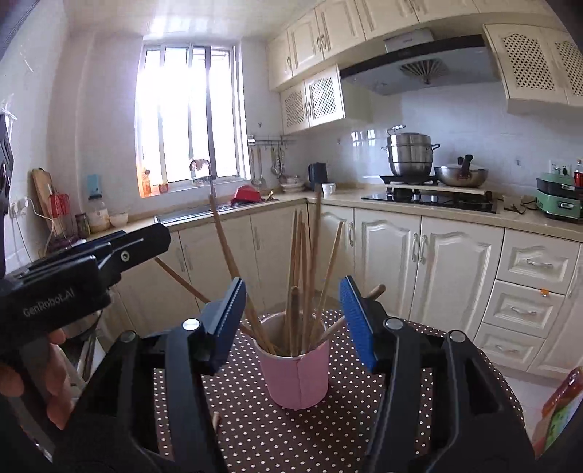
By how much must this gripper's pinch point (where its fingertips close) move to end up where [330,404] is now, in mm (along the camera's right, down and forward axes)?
(45, 188, 82)

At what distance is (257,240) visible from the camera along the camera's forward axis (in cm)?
134.8

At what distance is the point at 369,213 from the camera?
3.757ft

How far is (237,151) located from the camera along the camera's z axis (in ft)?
6.174

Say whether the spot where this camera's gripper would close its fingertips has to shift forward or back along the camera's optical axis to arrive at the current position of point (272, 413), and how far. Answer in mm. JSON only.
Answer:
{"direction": "forward", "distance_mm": 75}

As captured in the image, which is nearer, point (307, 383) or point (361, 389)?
point (307, 383)

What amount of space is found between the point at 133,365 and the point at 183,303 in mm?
1265

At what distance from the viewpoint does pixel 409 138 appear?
1.050 metres

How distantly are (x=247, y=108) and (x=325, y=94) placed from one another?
2.293ft

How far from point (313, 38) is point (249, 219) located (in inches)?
56.05

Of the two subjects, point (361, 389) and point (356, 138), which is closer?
point (361, 389)

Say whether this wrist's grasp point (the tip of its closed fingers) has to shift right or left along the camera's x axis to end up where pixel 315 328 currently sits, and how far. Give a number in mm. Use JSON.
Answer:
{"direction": "right", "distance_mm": 24}

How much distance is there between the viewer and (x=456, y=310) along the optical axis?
2.609 feet

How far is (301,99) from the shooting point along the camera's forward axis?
171.1 centimetres

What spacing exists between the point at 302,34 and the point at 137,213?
1.869 m

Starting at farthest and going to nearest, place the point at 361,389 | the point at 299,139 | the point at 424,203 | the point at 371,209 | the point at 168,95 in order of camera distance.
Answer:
the point at 299,139, the point at 168,95, the point at 371,209, the point at 424,203, the point at 361,389

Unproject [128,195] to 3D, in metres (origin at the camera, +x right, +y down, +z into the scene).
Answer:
(-1.173, -0.210, 1.280)

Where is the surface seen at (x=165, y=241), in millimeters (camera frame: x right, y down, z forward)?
(-77, 10, 120)

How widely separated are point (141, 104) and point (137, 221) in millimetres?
927

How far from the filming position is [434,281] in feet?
2.917

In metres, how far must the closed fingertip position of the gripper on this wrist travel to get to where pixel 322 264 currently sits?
1.458

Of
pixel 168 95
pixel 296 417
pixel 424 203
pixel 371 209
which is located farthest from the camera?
pixel 168 95

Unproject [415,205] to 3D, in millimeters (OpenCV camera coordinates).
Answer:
(571, -88, 938)

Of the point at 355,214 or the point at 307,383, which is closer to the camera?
the point at 307,383

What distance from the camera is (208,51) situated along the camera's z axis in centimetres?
150.3

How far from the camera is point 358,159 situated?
1.794 meters

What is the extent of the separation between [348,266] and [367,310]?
133.0cm
